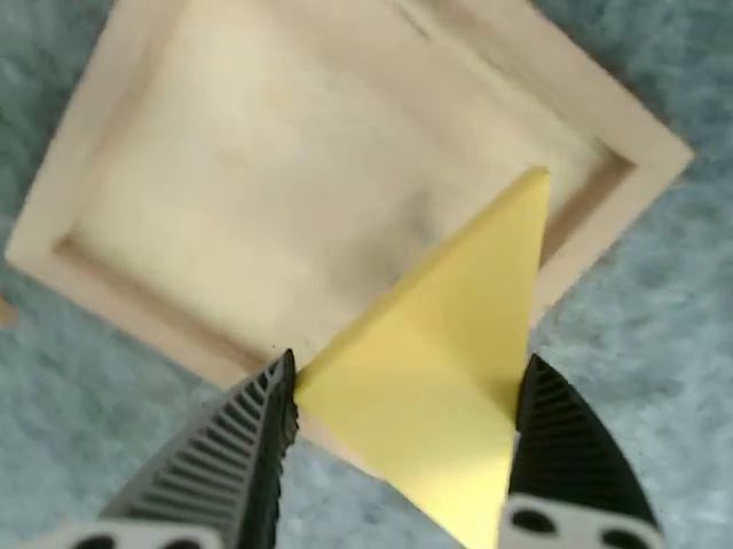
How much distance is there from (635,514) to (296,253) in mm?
86

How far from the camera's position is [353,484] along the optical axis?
0.559ft

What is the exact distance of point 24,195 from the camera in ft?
0.402

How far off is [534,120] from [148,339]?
0.108 metres

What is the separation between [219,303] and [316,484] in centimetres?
7.5

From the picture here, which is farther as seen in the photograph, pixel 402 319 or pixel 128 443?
pixel 128 443

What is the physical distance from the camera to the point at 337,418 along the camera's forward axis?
0.351ft

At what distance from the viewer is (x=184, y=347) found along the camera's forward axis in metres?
0.138

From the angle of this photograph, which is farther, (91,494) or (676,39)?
(91,494)

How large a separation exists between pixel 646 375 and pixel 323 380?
0.335ft

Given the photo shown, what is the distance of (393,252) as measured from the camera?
12.9 cm

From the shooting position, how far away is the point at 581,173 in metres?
0.122

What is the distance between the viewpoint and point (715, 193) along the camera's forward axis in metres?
0.128

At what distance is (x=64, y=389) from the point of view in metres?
0.145

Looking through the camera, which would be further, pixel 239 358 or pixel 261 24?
pixel 239 358

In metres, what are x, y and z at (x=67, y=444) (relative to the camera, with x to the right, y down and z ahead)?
(-0.084, 0.051, 0.153)

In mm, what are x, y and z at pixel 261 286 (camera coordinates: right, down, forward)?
(-23, 4, 131)

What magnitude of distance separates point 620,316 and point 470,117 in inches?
2.78

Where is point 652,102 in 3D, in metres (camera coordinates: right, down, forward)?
(0.067, -0.038, 0.118)

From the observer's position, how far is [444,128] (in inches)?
4.60

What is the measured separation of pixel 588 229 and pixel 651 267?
0.086ft
